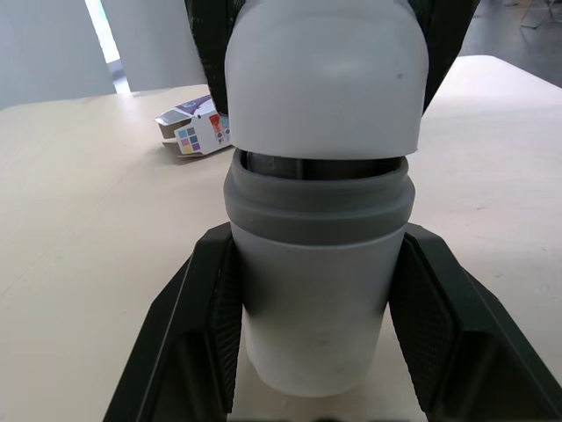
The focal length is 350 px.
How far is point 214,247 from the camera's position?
0.250 feet

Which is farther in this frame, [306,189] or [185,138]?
[185,138]

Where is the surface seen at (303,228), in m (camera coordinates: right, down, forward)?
(0.004, 0.003, 0.064)

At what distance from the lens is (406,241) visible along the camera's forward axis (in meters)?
0.08

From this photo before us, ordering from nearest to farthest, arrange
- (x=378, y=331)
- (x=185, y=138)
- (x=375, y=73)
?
(x=375, y=73)
(x=378, y=331)
(x=185, y=138)

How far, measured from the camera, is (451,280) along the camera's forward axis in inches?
2.57

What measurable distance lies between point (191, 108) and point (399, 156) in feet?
0.89

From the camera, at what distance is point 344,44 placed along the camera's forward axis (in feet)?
0.19

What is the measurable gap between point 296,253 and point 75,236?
215 millimetres

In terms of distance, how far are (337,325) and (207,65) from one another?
65 millimetres

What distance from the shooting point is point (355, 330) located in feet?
0.27

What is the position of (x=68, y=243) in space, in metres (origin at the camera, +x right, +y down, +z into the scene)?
(-0.139, 0.021, 0.222)

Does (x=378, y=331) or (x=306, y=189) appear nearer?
(x=306, y=189)

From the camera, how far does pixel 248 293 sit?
8.2 cm

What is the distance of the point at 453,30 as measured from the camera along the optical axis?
6.8 cm

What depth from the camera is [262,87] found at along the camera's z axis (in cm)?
6.2

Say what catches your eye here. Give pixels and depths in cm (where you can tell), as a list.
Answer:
- white soap case (318, 289): 7.1 cm
- rounded lid (326, 79): 5.8 cm
- grey inner band (318, 198)
- soap pack (194, 130): 28.5 cm
